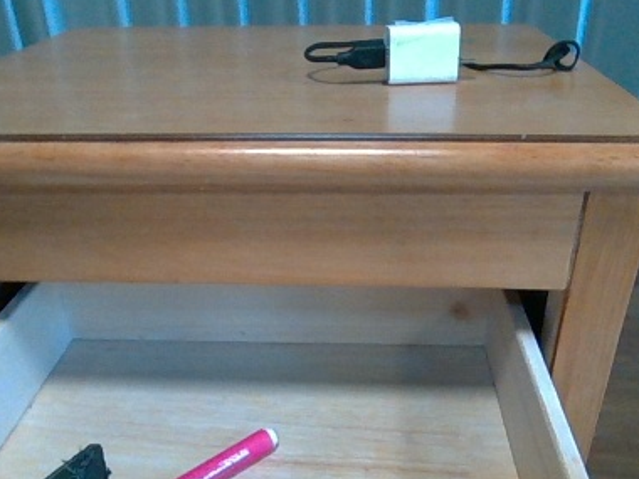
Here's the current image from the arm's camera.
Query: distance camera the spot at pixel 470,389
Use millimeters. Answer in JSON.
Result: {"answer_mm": 473}
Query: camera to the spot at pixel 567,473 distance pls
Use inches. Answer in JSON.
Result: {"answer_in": 12.0}
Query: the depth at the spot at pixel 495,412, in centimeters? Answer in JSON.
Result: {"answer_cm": 45.0}
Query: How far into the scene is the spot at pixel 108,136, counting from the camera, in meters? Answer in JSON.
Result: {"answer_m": 0.361}
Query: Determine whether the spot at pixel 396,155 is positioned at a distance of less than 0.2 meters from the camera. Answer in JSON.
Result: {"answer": false}
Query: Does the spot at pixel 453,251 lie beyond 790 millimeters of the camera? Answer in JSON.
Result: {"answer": false}
